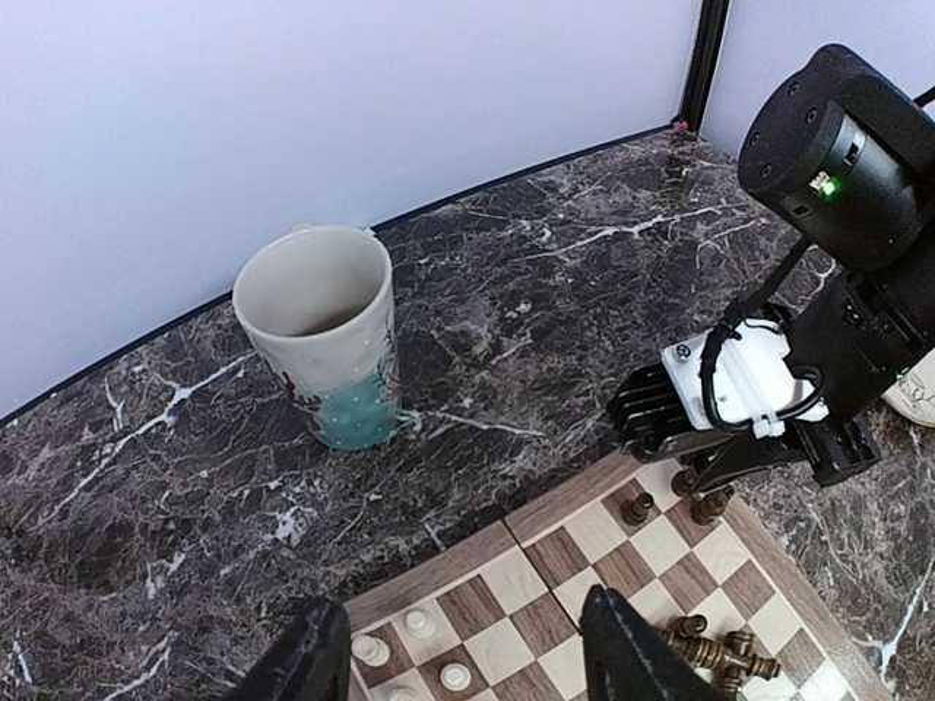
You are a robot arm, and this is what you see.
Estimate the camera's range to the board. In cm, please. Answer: It's 26.4 centimetres away.
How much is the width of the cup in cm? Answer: About 7.9 centimetres, judging by the image.
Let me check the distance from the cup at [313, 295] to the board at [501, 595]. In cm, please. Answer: My estimate is 22.1 centimetres.
